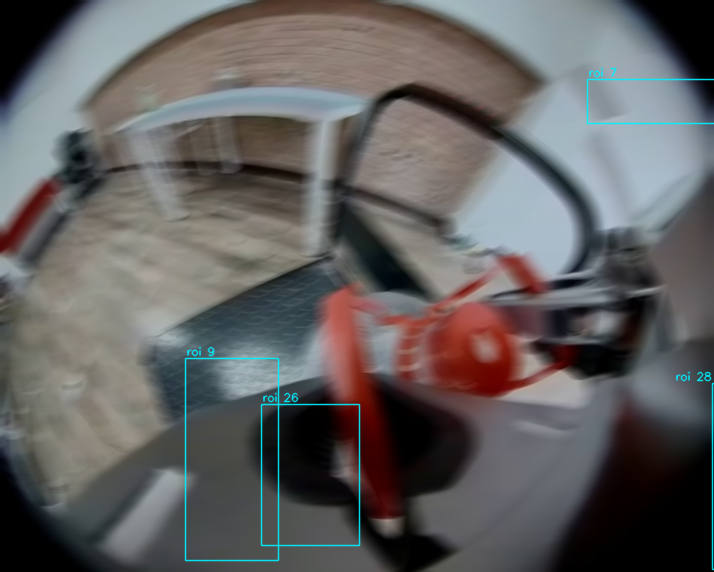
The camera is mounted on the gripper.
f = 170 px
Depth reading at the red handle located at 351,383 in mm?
71 millimeters
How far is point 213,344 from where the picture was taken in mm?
476 millimeters
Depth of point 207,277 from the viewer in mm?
743 millimeters
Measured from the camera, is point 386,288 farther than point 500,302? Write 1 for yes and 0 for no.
1
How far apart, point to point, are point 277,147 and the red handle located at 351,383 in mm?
1660 millimeters
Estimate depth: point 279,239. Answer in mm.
973 millimeters
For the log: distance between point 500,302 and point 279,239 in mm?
1074 millimeters
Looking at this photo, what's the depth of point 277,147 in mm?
1093 millimeters
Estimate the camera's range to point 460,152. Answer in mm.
921 millimeters
